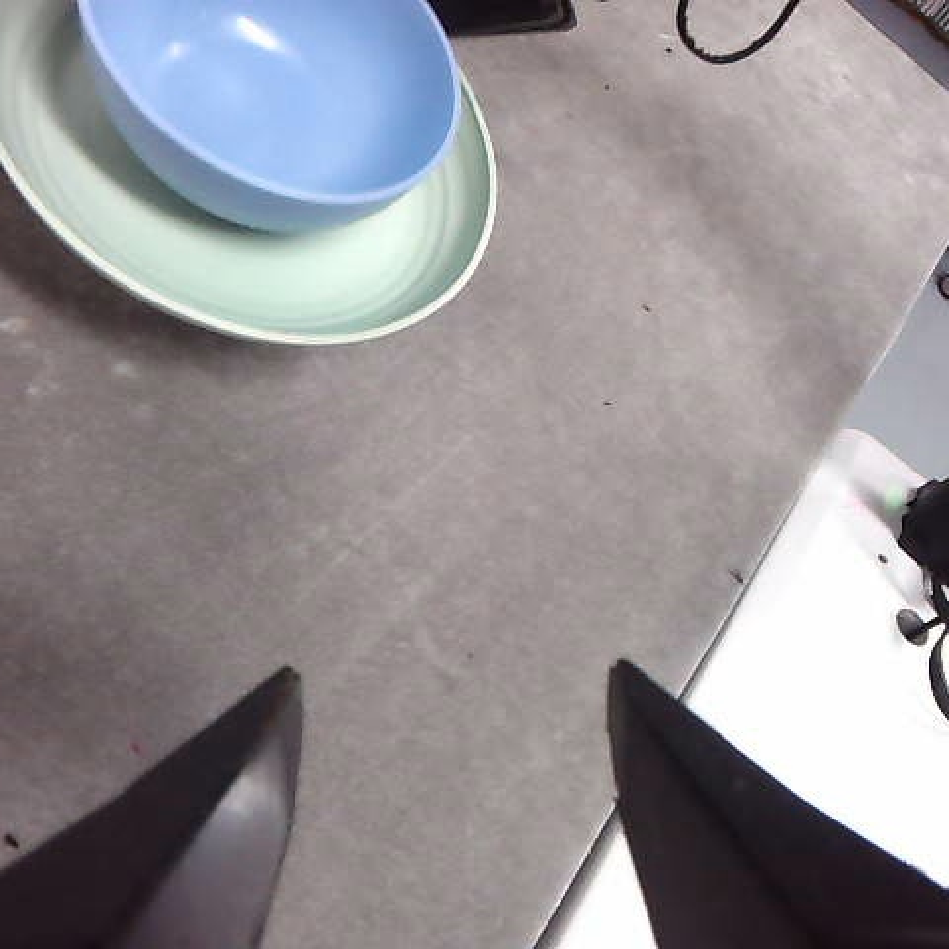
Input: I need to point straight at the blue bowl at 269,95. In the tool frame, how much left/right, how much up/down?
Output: Left 0.08 meters and up 0.09 meters.
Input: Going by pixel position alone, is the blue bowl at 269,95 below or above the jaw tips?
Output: Above.
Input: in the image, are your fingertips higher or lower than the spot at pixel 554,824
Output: Higher.
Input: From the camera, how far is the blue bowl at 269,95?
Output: 0.40 meters.
